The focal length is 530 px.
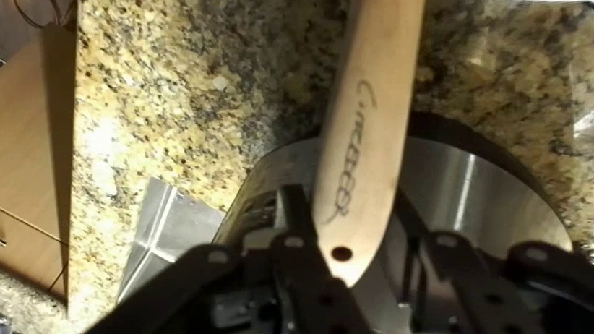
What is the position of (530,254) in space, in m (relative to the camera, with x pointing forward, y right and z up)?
(0.126, 0.053, -0.020)

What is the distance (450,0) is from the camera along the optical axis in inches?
12.46

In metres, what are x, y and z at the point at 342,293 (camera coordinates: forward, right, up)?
(0.101, 0.008, -0.024)

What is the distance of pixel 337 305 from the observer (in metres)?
0.097

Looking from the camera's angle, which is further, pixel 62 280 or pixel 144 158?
pixel 62 280

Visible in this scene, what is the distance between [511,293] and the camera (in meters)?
0.104

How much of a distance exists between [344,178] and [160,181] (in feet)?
1.476

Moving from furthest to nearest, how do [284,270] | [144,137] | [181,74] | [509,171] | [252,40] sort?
[144,137], [181,74], [252,40], [509,171], [284,270]

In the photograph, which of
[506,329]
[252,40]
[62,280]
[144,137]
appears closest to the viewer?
[506,329]

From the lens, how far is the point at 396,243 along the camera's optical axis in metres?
0.156

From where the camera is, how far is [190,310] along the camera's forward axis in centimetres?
10.3

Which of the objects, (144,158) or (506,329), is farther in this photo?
(144,158)

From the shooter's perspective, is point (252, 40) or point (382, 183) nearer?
point (382, 183)

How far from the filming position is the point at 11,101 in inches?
53.72

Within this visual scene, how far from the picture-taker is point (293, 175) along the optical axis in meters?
0.332

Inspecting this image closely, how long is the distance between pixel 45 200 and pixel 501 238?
1.199 metres

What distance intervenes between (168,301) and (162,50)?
35.0 cm

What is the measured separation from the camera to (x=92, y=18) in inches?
16.53

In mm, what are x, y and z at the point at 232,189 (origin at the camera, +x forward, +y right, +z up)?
(533, -66, -23)

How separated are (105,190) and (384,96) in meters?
0.543

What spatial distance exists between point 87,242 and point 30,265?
0.515 metres

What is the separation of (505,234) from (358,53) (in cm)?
20.7

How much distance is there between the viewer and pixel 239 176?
1.681 ft
